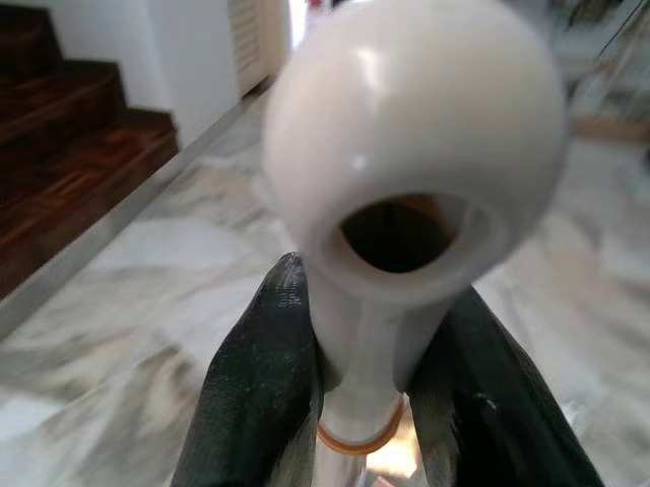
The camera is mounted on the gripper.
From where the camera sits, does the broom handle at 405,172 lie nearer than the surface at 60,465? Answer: yes
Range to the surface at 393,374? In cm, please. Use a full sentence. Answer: The image puts the surface at 393,374 at a depth of 7.1 centimetres.
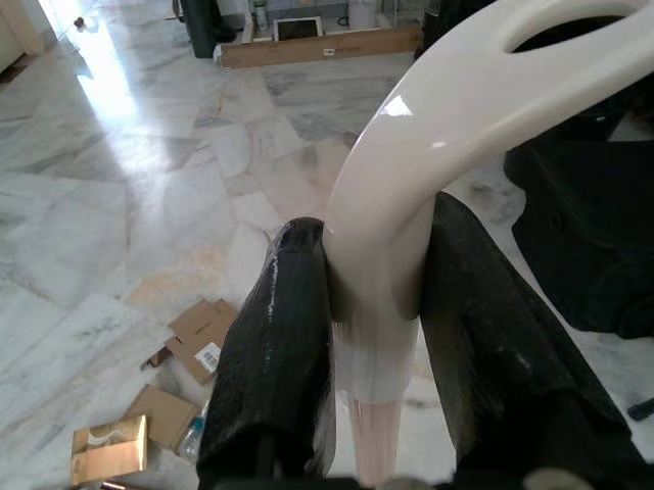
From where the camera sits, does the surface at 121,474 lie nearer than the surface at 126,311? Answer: yes
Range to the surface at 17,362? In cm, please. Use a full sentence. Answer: The image puts the surface at 17,362 at a depth of 87.7 centimetres.
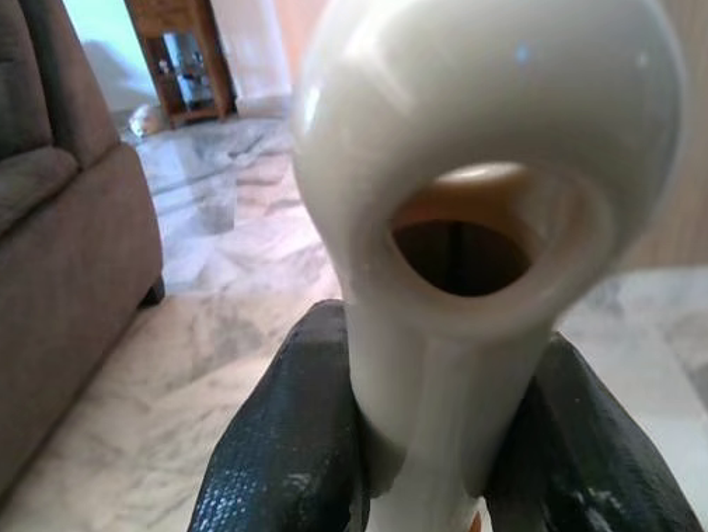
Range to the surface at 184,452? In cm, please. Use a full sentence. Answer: The image puts the surface at 184,452 at a depth of 115.2 centimetres.
